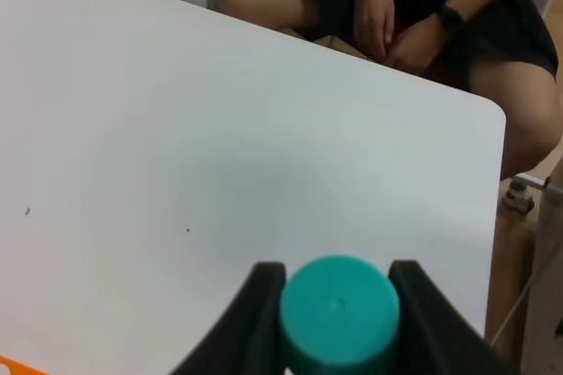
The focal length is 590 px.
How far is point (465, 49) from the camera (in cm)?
109.6
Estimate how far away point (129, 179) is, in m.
0.483
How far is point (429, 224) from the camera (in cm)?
50.5
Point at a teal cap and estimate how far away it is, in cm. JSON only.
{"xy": [339, 315], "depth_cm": 9.7}
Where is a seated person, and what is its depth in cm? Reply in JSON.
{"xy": [413, 9], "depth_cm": 120.1}
